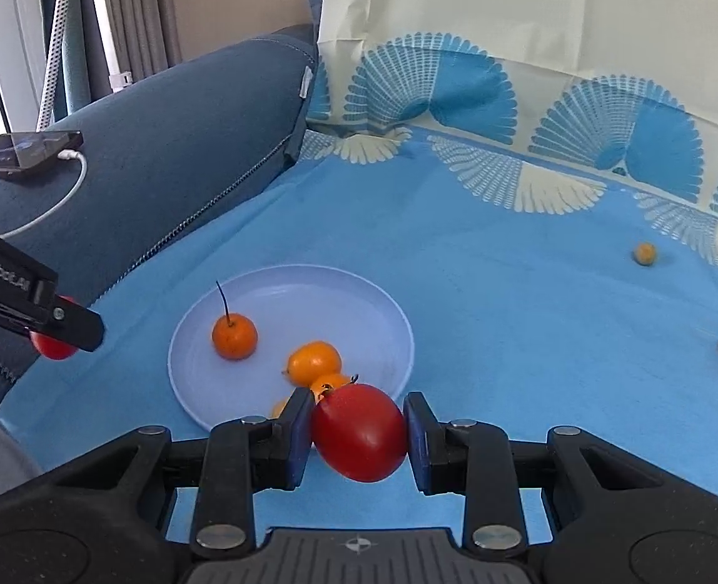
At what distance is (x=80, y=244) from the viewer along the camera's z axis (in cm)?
34.8

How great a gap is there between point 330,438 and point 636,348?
14.15 inches

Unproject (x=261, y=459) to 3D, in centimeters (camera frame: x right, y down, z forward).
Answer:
(-2.0, 3.5, 9.2)

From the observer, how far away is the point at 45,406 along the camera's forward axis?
11.49 inches

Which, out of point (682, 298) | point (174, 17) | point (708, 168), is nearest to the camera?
point (682, 298)

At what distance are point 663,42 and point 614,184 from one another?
0.222m

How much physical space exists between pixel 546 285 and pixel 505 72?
1.046 ft

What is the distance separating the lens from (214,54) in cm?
60.5

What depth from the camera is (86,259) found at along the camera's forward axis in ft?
1.169

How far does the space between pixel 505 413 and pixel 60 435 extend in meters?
0.336

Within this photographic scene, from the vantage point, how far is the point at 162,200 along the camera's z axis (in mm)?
436

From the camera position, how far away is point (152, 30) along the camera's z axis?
84.6cm

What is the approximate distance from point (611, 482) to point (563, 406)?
285 mm

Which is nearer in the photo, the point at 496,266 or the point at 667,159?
the point at 496,266

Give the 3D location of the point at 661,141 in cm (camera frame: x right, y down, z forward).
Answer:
(42.2, -21.1, 53.1)

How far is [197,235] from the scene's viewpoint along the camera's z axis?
18.05 inches

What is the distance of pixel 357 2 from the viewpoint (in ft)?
1.920

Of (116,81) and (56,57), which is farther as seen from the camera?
(116,81)

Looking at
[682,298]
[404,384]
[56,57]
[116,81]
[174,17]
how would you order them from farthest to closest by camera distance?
[174,17] > [116,81] > [56,57] > [682,298] > [404,384]

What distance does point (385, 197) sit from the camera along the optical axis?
556 millimetres

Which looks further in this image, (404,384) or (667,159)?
(667,159)

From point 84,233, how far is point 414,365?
30.1 cm

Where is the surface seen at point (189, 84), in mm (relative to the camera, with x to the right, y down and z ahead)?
(-205, -250, 502)
